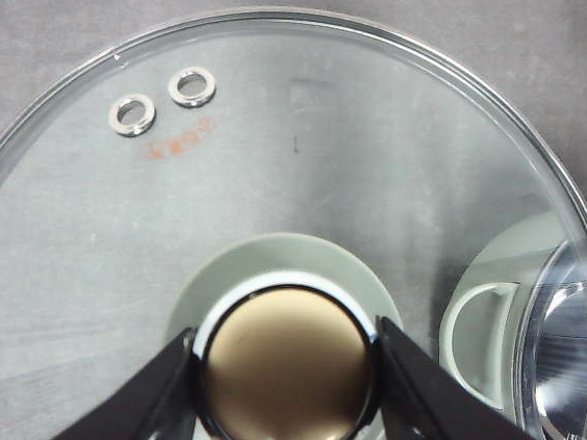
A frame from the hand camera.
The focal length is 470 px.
nearer to lens (the spot at x=552, y=266 / the spot at x=428, y=316): spot at x=552, y=266
measured depth of the spot at x=429, y=350 (centimetres): 40
the spot at x=556, y=49 camera distance (centimetres): 44
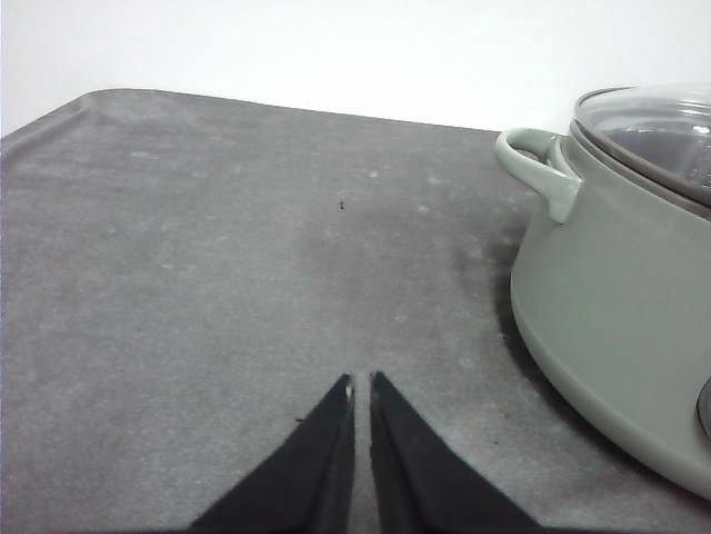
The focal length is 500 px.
measured depth of the spot at x=20, y=110 (centimetres): 72
the spot at x=326, y=96 camera distance (centimetres): 71
